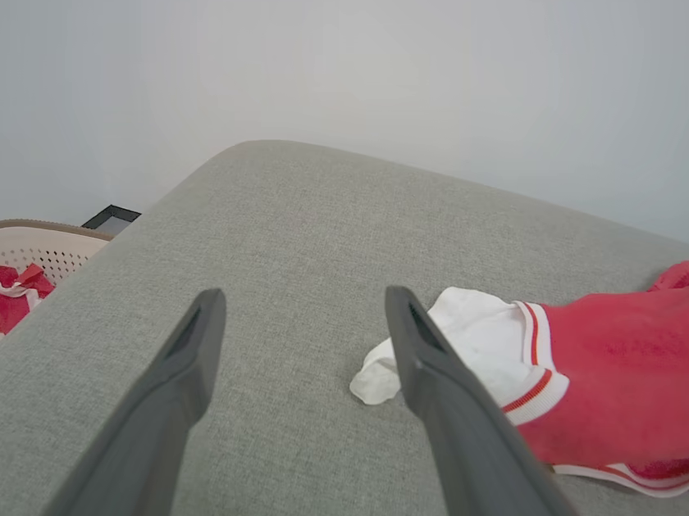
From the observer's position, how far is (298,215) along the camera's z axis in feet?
1.19

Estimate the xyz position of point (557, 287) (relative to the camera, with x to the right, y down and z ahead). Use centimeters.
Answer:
(16.7, 2.3, 33.0)

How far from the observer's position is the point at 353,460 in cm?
21.9

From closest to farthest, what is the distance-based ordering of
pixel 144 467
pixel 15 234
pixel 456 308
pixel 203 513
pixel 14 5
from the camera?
pixel 144 467, pixel 203 513, pixel 456 308, pixel 14 5, pixel 15 234

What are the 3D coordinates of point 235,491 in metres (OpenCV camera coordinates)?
(-0.054, 0.117, 0.202)

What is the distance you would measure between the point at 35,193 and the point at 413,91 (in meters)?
0.67

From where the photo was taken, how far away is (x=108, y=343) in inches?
9.66

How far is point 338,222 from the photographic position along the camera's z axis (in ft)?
1.19

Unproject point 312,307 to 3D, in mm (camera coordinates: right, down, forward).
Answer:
(-23, 35, 282)

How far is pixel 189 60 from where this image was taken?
63.7 centimetres

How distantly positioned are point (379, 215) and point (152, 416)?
1.070 feet

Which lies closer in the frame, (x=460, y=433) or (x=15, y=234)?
(x=460, y=433)

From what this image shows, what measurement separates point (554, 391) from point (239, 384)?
166 mm

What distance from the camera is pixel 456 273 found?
1.067 feet

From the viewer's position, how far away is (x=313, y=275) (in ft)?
1.00

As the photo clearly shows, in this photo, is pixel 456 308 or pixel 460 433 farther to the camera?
pixel 456 308

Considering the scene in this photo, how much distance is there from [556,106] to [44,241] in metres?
0.84

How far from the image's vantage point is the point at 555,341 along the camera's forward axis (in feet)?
0.85

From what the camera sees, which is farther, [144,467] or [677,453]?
[677,453]

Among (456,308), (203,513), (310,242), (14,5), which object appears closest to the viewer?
(203,513)

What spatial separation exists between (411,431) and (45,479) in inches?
7.53

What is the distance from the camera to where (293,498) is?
0.20 meters

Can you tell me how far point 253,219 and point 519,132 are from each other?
1.527 feet
